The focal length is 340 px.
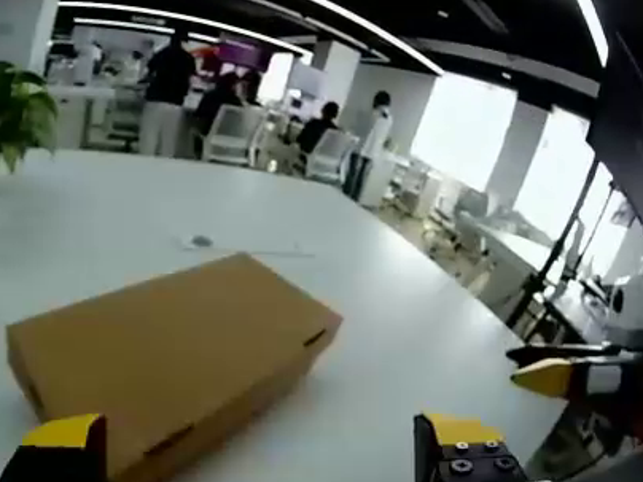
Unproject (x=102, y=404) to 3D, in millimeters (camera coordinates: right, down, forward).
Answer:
(-136, 104, 162)

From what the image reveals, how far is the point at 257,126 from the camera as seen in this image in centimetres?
286.4

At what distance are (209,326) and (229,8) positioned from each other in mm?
6641

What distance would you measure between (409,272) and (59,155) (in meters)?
1.05

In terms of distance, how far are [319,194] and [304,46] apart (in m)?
6.67

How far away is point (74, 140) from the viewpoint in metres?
2.33

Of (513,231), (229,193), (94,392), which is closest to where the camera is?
(94,392)

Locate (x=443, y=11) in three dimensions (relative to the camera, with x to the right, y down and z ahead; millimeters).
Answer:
(1431, -2480, 2877)

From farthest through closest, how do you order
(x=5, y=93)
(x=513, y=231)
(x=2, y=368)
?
(x=513, y=231), (x=5, y=93), (x=2, y=368)

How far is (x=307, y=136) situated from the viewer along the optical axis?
345.0 centimetres

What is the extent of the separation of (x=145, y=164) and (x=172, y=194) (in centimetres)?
25.4

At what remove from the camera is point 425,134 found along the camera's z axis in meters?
5.65

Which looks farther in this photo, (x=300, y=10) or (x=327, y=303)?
(x=300, y=10)

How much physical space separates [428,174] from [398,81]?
237.8cm

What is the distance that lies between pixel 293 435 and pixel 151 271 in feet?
1.04

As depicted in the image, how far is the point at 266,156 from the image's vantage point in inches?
157.11

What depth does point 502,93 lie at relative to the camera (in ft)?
15.24

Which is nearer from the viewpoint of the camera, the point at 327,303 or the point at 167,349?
the point at 167,349

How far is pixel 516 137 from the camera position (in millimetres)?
4520

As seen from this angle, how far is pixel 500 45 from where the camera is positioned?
139.25 inches

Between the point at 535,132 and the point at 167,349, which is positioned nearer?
the point at 167,349

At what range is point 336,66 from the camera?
6063mm

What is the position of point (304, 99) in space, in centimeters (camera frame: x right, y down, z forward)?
(-15.3, -175.6, 393.3)
